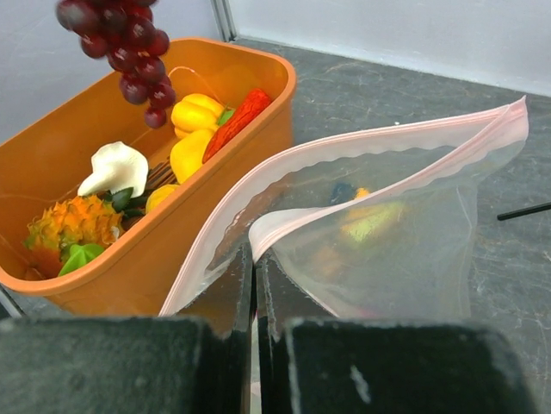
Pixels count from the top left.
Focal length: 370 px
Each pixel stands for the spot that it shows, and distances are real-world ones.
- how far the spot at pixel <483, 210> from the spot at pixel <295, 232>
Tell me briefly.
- Straight line: 42.2 cm.
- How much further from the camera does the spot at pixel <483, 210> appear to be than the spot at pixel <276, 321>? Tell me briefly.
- Around 39.7 cm, I think.
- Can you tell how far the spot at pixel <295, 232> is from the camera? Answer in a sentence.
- Its depth is about 13.2 cm.
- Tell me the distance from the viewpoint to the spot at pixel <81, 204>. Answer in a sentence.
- I'd say 42.6 cm.
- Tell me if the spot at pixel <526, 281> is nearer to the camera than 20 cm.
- Nope.
